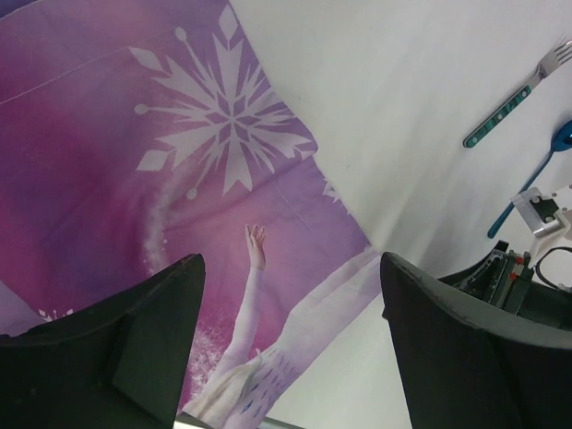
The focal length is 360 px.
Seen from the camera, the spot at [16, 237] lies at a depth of 26 centimetres.
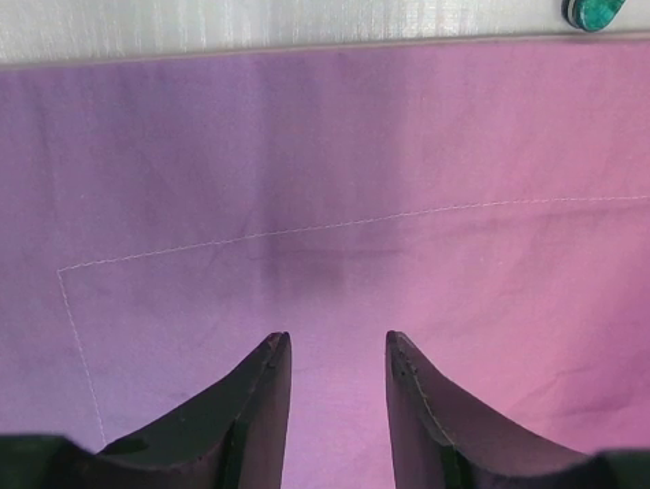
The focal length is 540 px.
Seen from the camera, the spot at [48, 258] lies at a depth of 14 centimetres.
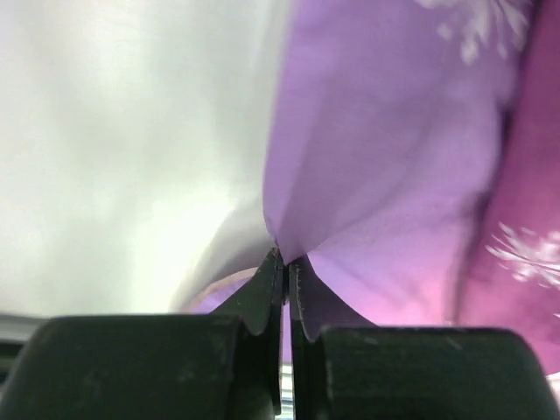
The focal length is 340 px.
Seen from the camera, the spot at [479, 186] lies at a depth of 15 centimetres.
